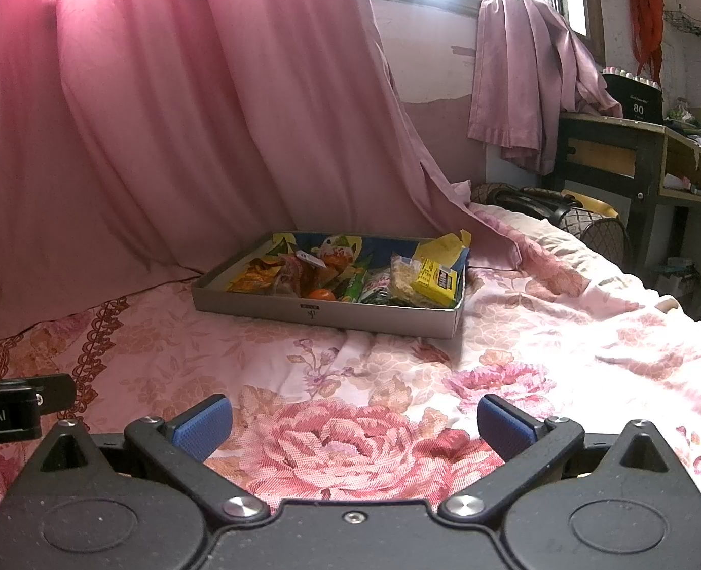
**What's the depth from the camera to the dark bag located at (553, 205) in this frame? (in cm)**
Around 64.7 centimeters.

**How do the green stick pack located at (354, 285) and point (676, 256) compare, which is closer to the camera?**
Going with the green stick pack located at (354, 285).

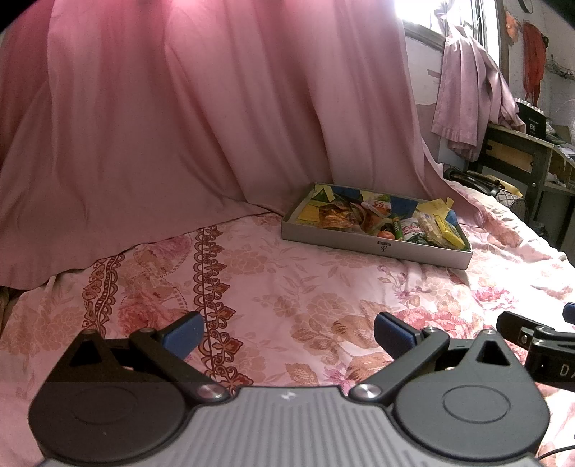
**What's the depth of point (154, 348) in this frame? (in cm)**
Around 7.7 centimeters.

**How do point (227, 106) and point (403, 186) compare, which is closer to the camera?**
Going with point (227, 106).

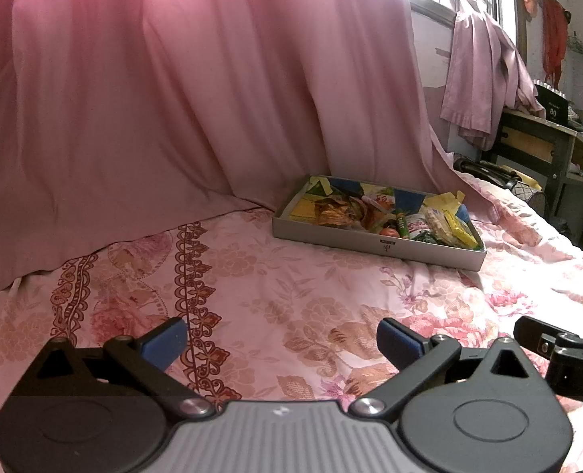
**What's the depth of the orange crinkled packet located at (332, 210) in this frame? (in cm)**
Around 47.5 centimeters.

